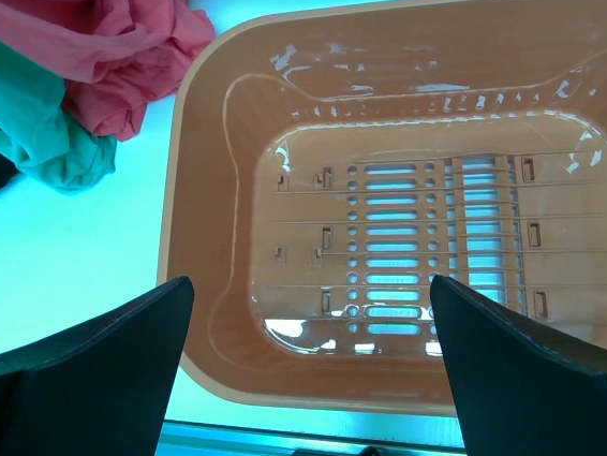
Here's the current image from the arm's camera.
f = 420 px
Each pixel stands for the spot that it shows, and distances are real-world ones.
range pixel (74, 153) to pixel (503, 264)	0.471 m
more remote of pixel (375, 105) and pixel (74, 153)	pixel (74, 153)
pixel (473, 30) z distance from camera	0.317 m
